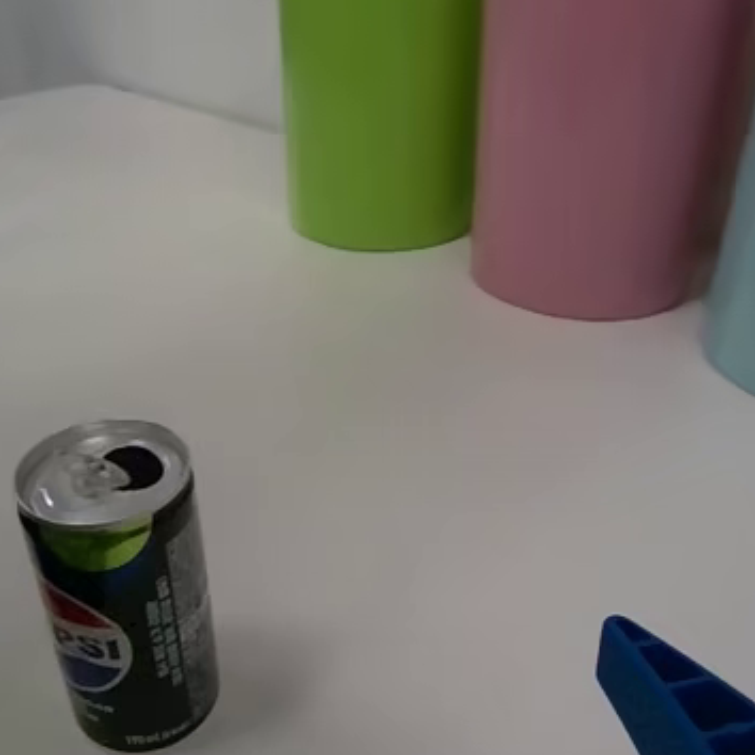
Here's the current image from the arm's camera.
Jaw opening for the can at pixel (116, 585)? About 49 millimetres.
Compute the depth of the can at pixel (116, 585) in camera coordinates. Roughly 239 millimetres from the viewpoint.
